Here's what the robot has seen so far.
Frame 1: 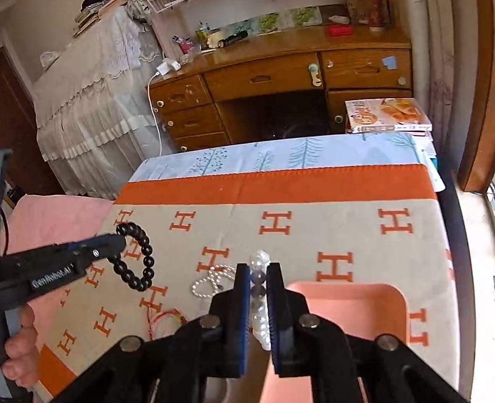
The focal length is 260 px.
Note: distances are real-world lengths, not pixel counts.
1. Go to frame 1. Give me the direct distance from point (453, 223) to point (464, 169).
19.6 centimetres
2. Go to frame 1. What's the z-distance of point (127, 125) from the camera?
121.2 centimetres
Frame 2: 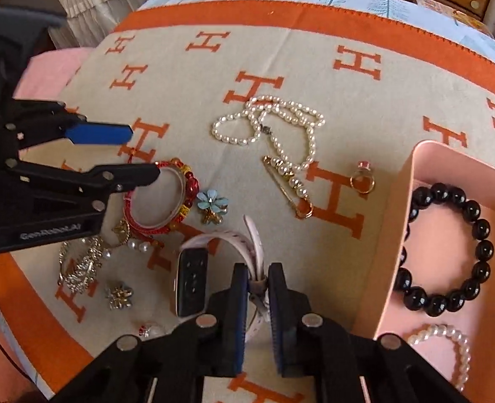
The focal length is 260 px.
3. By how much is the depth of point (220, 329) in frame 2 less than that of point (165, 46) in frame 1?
110.9 centimetres
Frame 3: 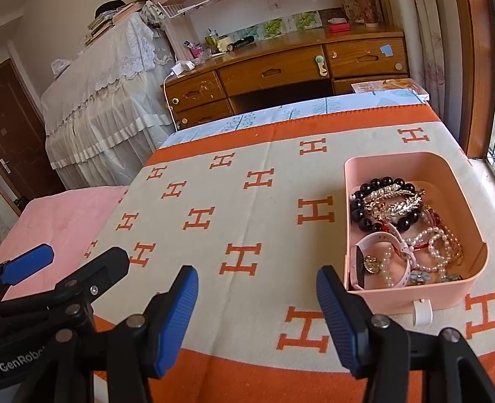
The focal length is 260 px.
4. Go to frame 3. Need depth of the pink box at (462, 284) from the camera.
13.5 centimetres
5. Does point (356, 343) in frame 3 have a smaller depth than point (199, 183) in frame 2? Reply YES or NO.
YES
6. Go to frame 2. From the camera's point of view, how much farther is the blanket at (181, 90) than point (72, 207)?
12.6 centimetres
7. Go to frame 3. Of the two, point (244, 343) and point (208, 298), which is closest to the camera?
point (244, 343)
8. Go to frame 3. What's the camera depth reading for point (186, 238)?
35.8 centimetres
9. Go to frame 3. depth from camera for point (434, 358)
5.4 centimetres
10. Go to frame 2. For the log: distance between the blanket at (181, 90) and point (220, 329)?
22.7 centimetres
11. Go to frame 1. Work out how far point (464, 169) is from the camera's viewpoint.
62.3 centimetres
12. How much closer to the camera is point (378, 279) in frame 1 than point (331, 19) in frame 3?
85.2 centimetres
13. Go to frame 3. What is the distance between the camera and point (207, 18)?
132.8 centimetres
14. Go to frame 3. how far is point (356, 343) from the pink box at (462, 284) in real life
14.5 centimetres
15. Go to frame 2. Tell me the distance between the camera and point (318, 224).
16.0 centimetres
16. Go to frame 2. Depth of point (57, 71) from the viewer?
62.8 centimetres
